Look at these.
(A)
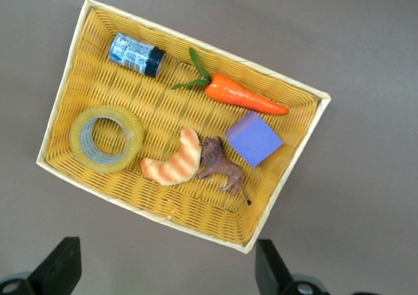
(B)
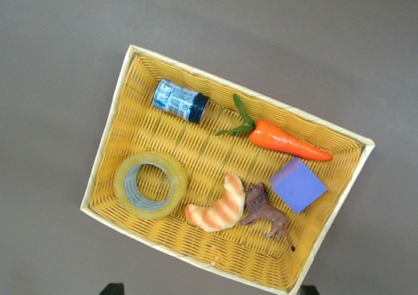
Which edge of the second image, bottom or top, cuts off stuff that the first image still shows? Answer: Bottom
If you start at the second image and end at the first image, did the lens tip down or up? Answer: Down
